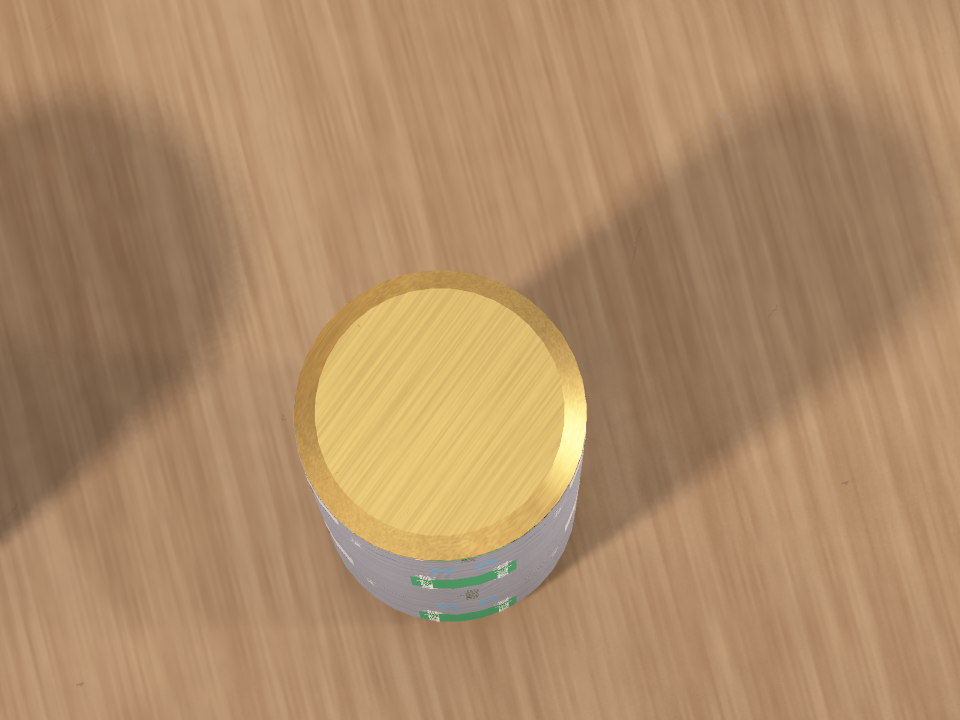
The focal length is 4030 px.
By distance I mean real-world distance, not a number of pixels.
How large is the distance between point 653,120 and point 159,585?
14.5 cm

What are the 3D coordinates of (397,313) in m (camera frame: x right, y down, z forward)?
(-0.015, -0.008, 0.728)

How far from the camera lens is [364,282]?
0.864 metres

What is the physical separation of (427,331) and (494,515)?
0.035 meters

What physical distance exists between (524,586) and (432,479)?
0.346ft

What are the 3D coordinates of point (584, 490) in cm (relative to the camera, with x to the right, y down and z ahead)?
(2.2, 2.8, 85.7)

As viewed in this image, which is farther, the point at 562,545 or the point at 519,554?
the point at 562,545

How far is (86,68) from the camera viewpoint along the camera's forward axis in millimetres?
872

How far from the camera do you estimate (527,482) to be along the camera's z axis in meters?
0.723

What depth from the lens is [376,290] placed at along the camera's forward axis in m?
0.731

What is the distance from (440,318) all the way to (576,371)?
0.026 m

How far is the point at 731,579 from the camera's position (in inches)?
33.63

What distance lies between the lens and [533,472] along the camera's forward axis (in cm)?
72.3

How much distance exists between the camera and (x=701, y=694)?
0.851 metres

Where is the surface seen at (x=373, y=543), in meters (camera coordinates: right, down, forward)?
(-0.019, 0.033, 0.725)

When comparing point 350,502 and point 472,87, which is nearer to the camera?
point 350,502

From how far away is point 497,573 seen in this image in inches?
30.21

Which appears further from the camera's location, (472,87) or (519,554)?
(472,87)

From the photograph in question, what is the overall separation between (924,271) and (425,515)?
0.599 feet

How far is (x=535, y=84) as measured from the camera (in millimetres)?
871

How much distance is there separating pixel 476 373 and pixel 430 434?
0.014m
